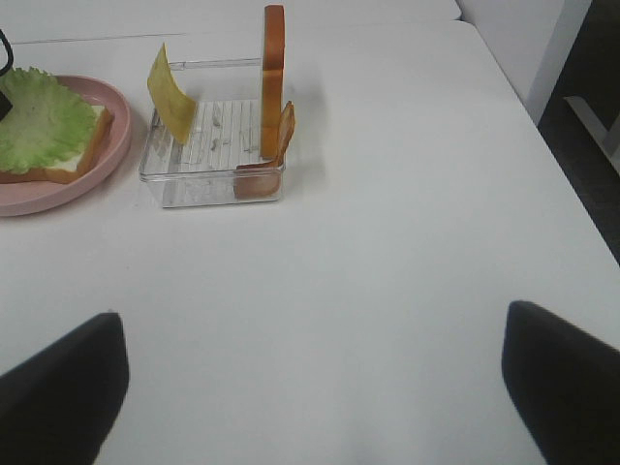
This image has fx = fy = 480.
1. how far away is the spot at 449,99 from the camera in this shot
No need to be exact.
58 cm
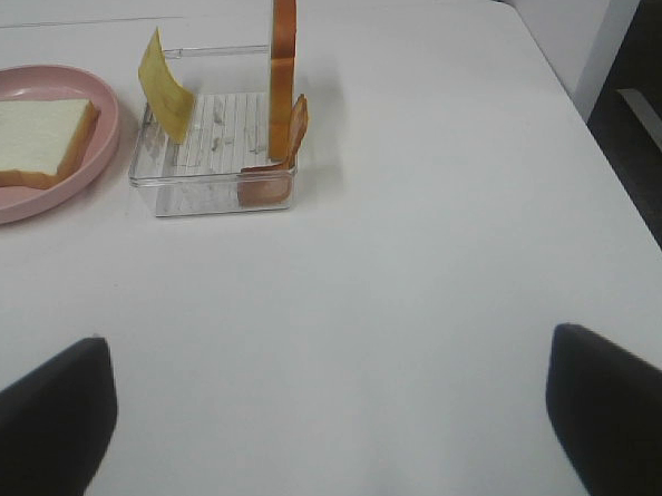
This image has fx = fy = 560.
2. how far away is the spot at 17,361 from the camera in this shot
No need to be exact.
39 cm
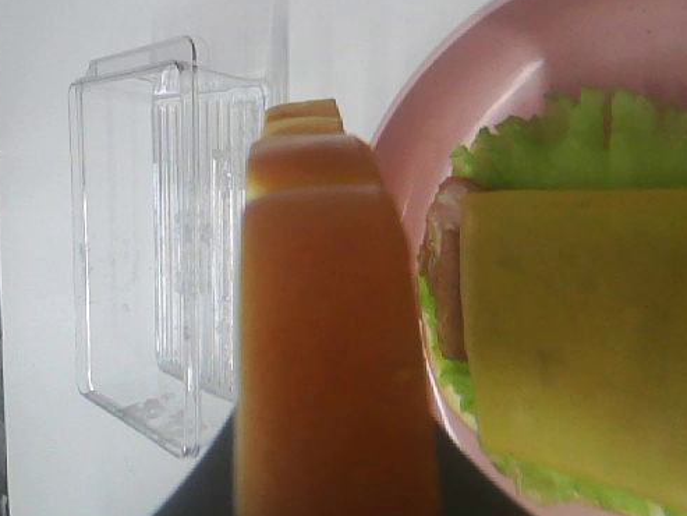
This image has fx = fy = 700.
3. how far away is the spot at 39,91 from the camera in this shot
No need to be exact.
56 cm
